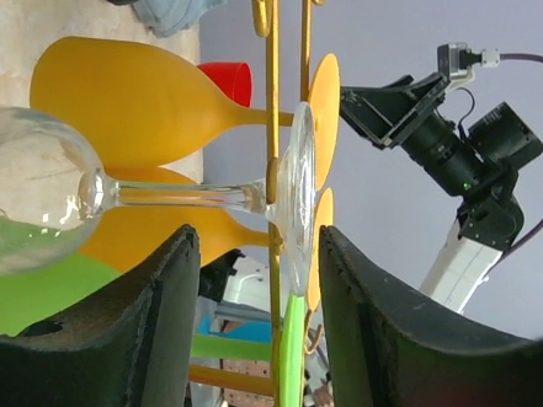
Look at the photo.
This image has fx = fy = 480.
Compute the depth of the point at 411,336 in camera coordinates. Measure in mm. Answer: 69 millimeters
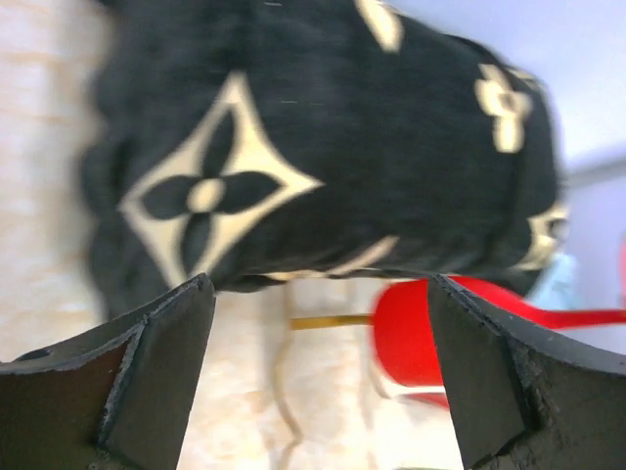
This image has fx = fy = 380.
Compute the depth of the point at 206,182 in camera coordinates. Measure in mm. Answer: 267 millimeters
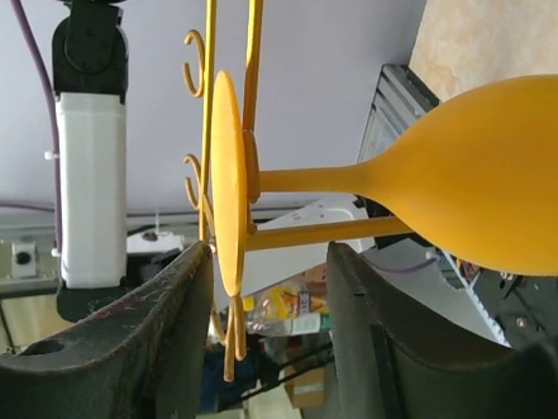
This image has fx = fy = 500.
Compute the depth of the point at 290,75 in camera coordinates. Measure in mm. Answer: 748 millimeters
